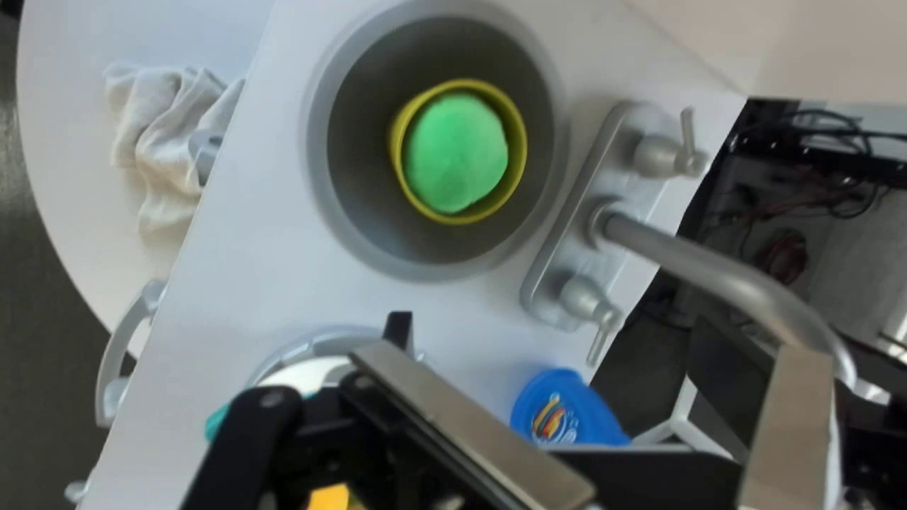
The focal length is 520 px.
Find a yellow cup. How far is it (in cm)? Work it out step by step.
Location: (483, 89)
Edge pixels: (434, 86), (488, 216)
Size in the image = sqrt((488 - 434)^2 + (216 - 86)^2) = 141 px
True size: about 7.9 cm
Distance = focal length * true size / size in the image = 520 * 7.9 / 141 = 29.1 cm
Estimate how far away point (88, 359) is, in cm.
140.9
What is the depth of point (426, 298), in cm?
33.6
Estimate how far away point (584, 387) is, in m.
0.356
